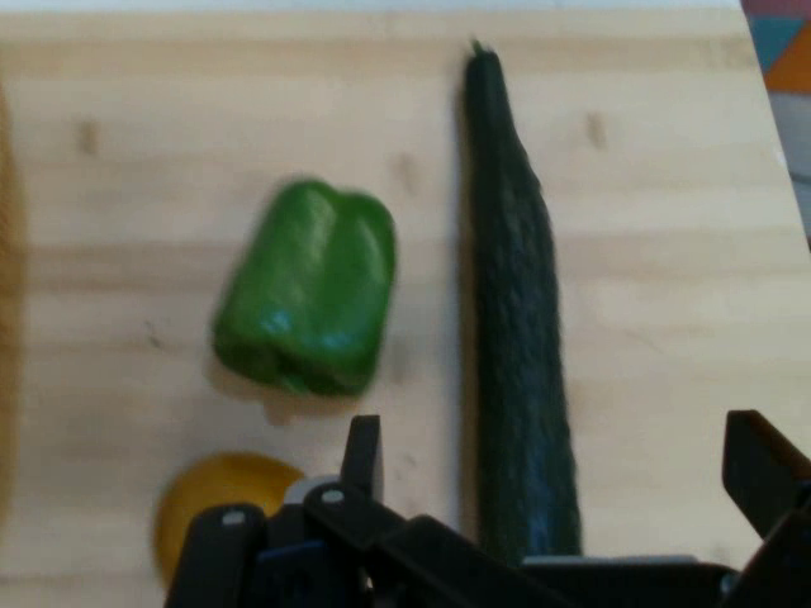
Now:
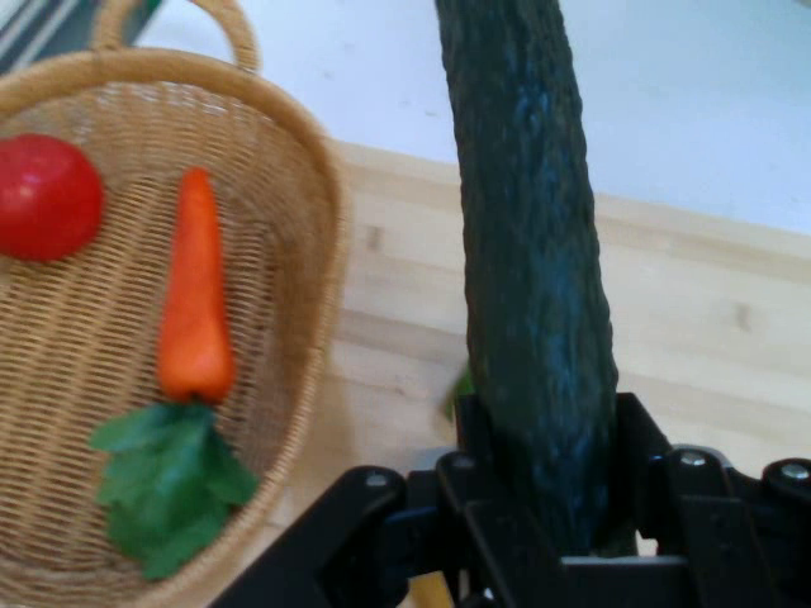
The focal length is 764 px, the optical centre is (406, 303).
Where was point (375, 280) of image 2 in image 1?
[96, 195]
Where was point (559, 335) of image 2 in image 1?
moved
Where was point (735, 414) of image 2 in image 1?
[604, 260]
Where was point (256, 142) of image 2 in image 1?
out of view
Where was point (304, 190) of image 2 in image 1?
out of view
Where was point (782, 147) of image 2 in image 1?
out of view
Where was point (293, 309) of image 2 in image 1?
out of view
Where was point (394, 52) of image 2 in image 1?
out of view
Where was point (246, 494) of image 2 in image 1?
out of view
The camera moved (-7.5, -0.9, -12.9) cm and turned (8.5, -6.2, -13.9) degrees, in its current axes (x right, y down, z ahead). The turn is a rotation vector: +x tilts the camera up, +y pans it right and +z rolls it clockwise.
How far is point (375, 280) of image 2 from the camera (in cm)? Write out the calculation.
In image 1: (96, 195)
Lens distortion: small
Corrected for the turn = (96, 195) rotated by (-8.5, 6.2, 13.9) degrees = (211, 252)
Disparity in x = 211 − 375 = -164 px
Pixels from centre = 211 − 406 = -195 px
Depth = (focal length × move right − pixels from centre × move ahead) / disparity = (764 × (-7.5) − (-195) × (-12.9)) / (-164) = (-5730 − 2515.5) / (-164) = -8245.5 / (-164) = 50.3 cm
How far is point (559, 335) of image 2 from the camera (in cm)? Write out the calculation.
In image 1: it moved, so can't triangulate
Depth by eye ≈ 15.6 cm
